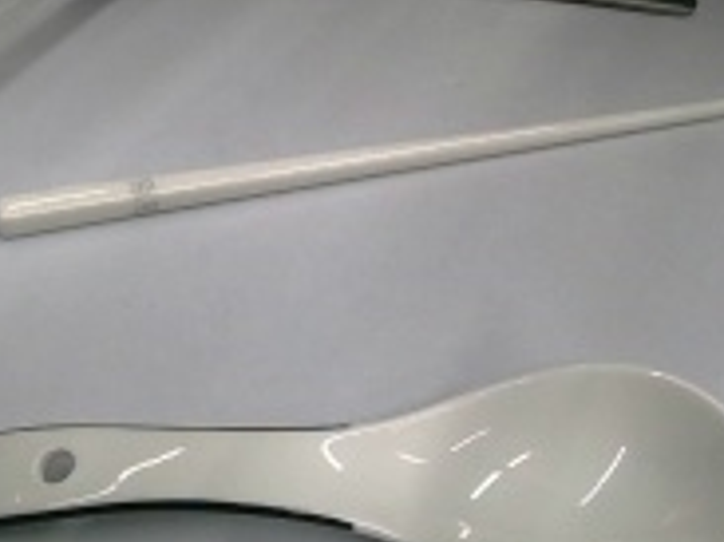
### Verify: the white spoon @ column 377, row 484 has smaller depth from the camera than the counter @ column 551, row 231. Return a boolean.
true

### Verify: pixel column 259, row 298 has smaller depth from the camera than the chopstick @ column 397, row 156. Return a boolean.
true

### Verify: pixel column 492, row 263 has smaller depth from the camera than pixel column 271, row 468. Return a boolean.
false

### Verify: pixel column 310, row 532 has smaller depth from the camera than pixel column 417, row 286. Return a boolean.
true

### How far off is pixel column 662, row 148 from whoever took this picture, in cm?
I'd say 23.5 centimetres.

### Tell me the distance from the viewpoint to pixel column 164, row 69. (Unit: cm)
Depth: 22.4 centimetres.

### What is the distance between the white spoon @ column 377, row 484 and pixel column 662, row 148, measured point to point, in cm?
13.6 centimetres

